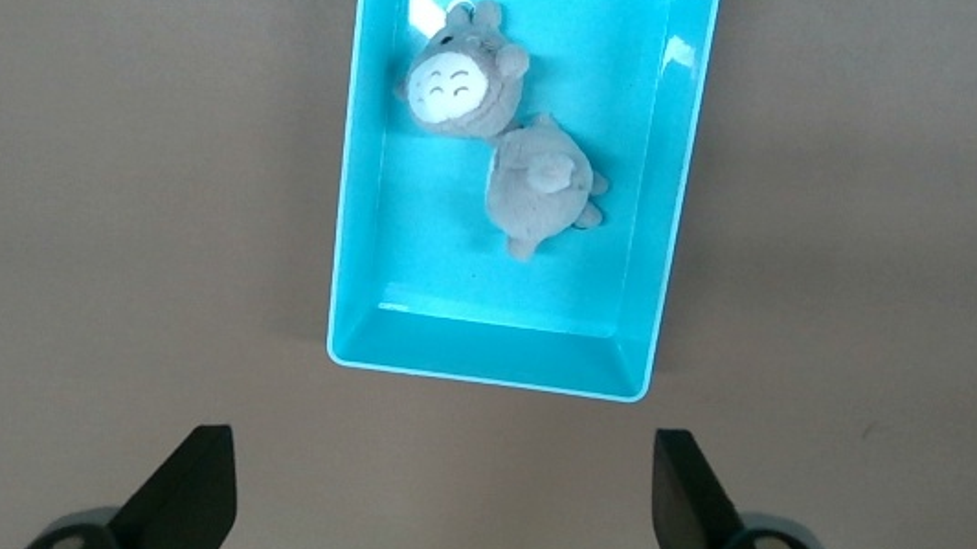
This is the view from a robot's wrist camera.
### From where this photo was taken, how far away is the small grey plush toy at (542,182)? Answer in cm.
The camera is 50.4 cm from the small grey plush toy at (542,182).

### Is the small grey plush toy at (542,182) to your left, gripper-wise? Yes or no?
no

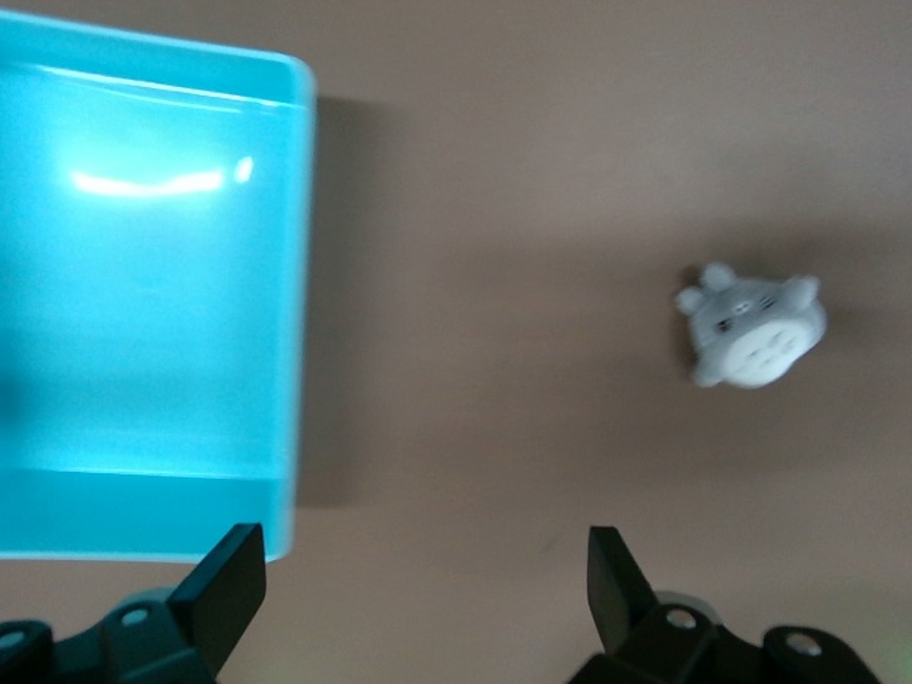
### From where this photo was taken, how far away is the blue container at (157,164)? Answer in cm.
The camera is 39.5 cm from the blue container.

### Is the small grey plush toy to your left, gripper-wise? Yes or no?
no

